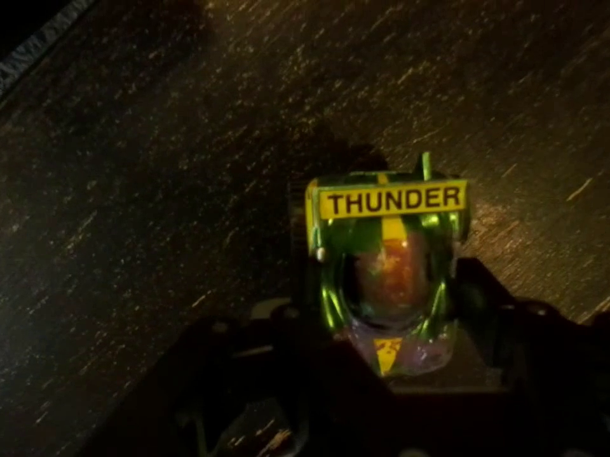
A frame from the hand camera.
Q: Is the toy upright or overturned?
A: Upright
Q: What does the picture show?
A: A shiny green toy car sits on a dark, scratched surface, with a dark gripper at the bottom of the view.
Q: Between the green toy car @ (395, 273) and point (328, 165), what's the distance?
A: about 7.8 cm
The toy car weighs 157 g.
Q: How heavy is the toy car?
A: 157 g
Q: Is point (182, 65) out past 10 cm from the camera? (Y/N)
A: Y
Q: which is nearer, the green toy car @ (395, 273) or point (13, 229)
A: the green toy car @ (395, 273)
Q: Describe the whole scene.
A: In dim light, a small metallic green toy car with yellow markings rests on a dark, scuffed surface. The dark shapes of a gripper reach in from the bottom, around the car. A greyish strip crosses the top left corner.
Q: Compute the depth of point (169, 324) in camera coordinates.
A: about 22.4 cm
